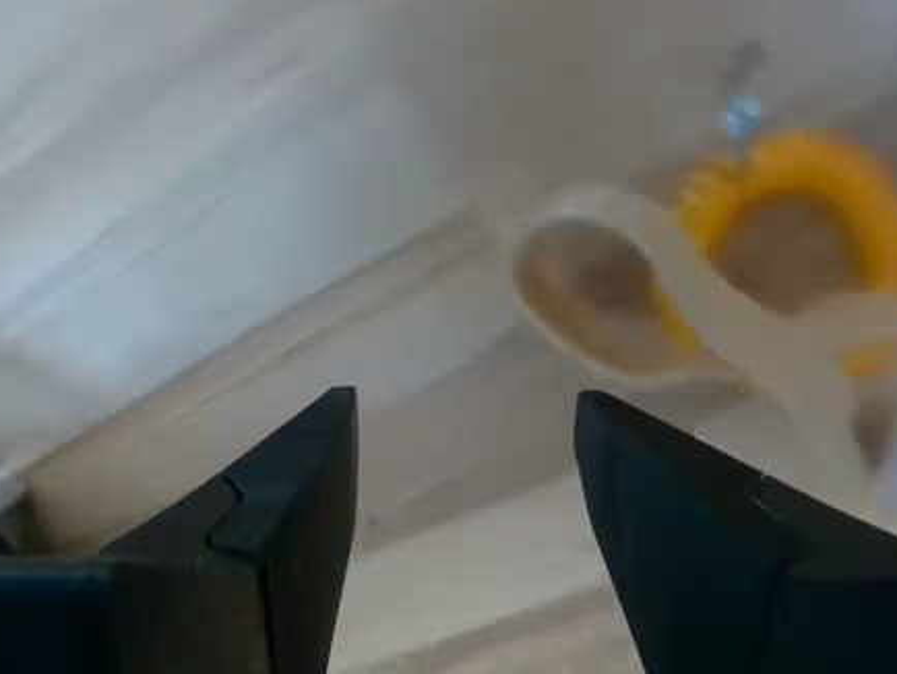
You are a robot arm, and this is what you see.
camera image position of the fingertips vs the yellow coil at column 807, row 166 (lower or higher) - lower
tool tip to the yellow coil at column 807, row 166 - 8.3 centimetres
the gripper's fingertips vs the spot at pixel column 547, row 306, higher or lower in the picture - lower
